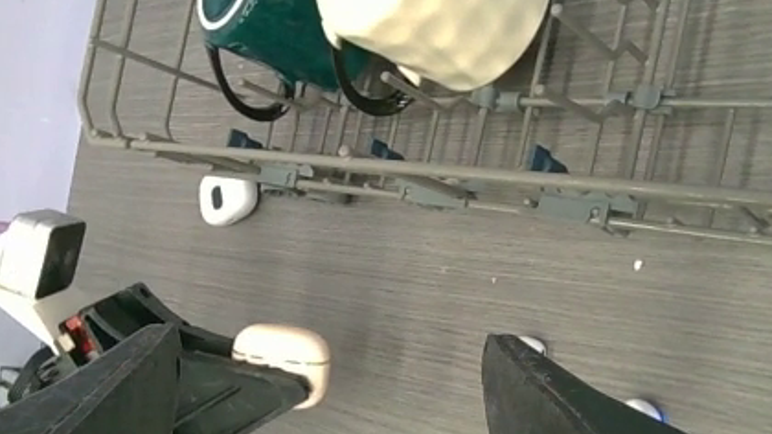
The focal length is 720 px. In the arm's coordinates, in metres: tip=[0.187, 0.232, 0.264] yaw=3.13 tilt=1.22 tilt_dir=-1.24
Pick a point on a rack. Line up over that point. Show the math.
Rack: at (486, 173)
Where the gripper would land: (698, 394)
Gap right in the picture ≈ -0.011 m
Gap up in the picture ≈ 0.065 m
Picture right, in the arm's axes = (cos(yaw), sin(yaw)) = (cos(3.13), sin(3.13)) = (-1.000, 0.012)
Picture up, in the arm's axes = (-sin(yaw), cos(yaw)) = (-0.012, -1.000)
Move = gap right × picture right + gap up × picture up = -0.011 × (-1.000, 0.012) + 0.065 × (-0.012, -1.000) = (0.010, -0.065) m
Goal = tip + move = (0.187, 0.232) + (0.010, -0.065) = (0.197, 0.167) m
Length of the move = √(0.010² + (-0.065)²) = 0.066 m
Already lined up (within 0.02 m)? 0.066 ≥ 0.02, so no
